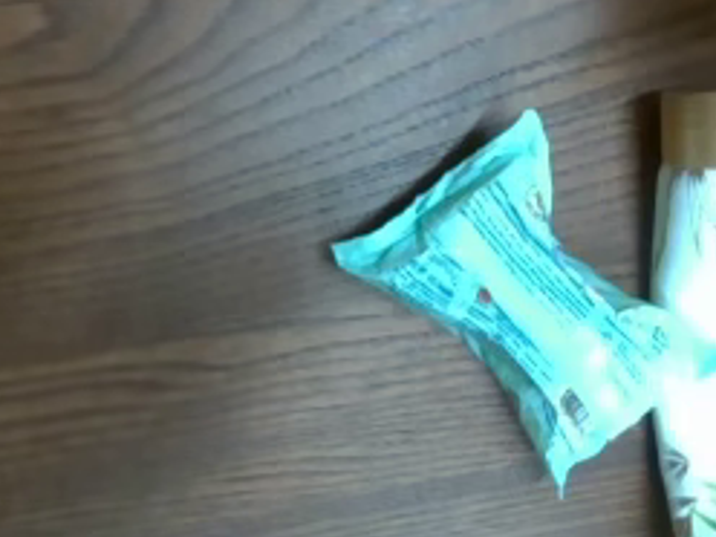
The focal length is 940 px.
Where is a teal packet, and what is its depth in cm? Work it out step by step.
Pixel: (573, 342)
Opposite edges: (436, 186), (610, 441)
Size in the image = √((610 - 436)² + (441 - 186)²) = 309 px
True size ≈ 11.2 cm
Distance = focal length · true size / size in the image = 940 · 11.2 / 309 = 34.1 cm
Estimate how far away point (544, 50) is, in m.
0.347
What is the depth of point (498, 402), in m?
0.365
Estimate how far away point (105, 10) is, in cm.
32.2
